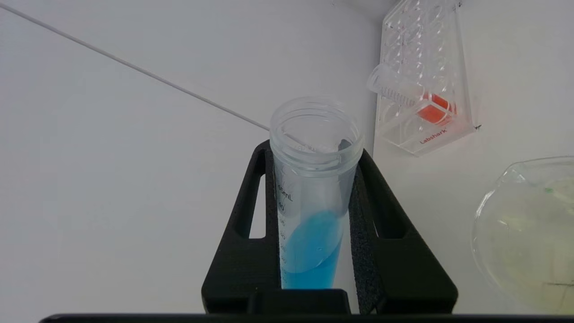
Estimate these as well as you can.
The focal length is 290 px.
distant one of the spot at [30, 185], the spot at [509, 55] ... spot at [509, 55]
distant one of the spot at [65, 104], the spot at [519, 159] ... spot at [65, 104]
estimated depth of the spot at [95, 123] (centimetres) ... 32.3
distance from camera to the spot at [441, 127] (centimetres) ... 33.4
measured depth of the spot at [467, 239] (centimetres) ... 29.3
